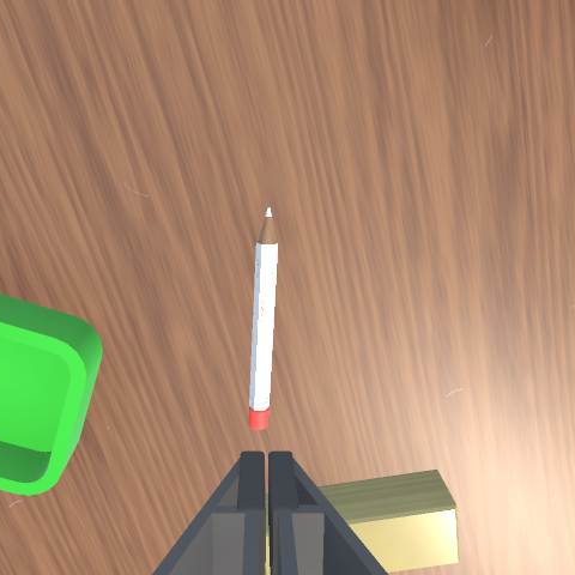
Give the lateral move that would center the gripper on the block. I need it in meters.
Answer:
0.068 m right
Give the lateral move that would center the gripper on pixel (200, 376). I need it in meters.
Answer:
0.032 m left
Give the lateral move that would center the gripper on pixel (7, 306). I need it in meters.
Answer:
0.121 m left
